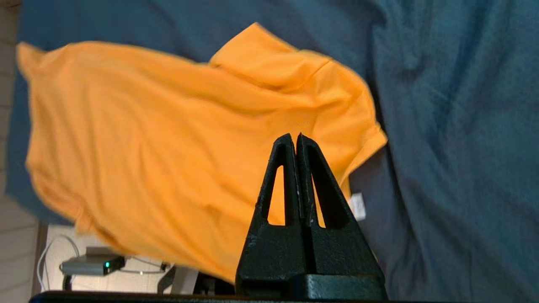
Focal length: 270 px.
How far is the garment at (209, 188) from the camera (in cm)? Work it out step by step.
True size ~ 28.9 cm
Edges: (199, 63), (216, 274)
Size in the image = sqrt((216 - 199)**2 + (274 - 63)**2) = 212 px
Distance from the camera = focal length * true size / size in the image = 270 * 28.9 / 212 = 36.8 cm
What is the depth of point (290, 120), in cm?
32.8
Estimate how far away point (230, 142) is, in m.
0.347
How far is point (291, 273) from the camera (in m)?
0.070
